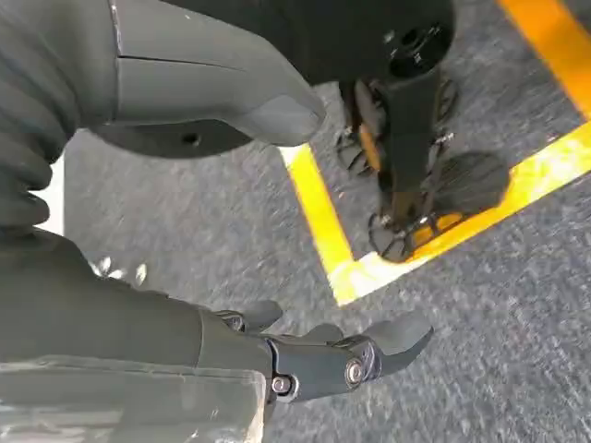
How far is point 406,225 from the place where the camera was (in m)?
0.683

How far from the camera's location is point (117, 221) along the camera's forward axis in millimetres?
1323

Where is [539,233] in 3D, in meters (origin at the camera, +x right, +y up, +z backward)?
(0.392, -0.020, -0.611)

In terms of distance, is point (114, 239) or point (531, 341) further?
point (114, 239)

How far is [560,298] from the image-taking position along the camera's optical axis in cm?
57.8

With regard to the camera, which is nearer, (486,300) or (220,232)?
(486,300)

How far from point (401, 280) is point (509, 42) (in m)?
0.481

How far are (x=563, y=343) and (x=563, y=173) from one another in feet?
0.867

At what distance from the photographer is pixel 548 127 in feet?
2.076

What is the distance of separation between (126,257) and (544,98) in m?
1.163

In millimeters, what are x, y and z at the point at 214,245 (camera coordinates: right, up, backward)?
(-205, -63, -1047)

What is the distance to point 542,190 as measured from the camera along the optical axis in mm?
620

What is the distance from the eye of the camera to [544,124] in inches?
25.07

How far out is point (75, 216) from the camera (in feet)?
4.895

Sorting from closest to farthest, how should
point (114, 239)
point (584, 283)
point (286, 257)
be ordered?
point (584, 283), point (286, 257), point (114, 239)

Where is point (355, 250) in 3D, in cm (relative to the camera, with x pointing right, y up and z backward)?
(12.5, -6.0, -81.1)

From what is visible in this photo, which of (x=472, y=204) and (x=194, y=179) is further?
(x=194, y=179)

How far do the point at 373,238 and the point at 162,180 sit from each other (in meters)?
0.732

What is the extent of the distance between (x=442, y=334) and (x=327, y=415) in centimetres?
28.2

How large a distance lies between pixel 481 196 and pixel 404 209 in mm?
149

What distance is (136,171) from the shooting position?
1323mm

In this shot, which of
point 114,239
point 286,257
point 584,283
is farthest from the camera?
point 114,239

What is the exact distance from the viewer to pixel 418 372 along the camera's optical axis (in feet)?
2.249
